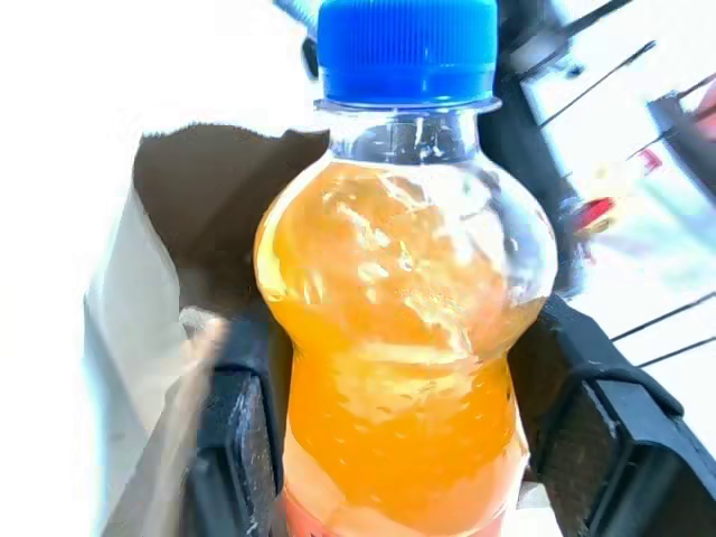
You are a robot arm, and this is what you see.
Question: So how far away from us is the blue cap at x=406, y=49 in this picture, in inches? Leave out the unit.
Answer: 2.3

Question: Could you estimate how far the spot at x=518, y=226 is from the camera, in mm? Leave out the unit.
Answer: 70

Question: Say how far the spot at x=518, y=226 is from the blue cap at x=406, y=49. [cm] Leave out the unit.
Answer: 3.2

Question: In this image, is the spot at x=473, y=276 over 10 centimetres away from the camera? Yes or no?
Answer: No.

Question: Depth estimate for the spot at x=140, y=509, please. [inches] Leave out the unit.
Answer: 2.1

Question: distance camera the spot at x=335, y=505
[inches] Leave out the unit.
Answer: 3.4

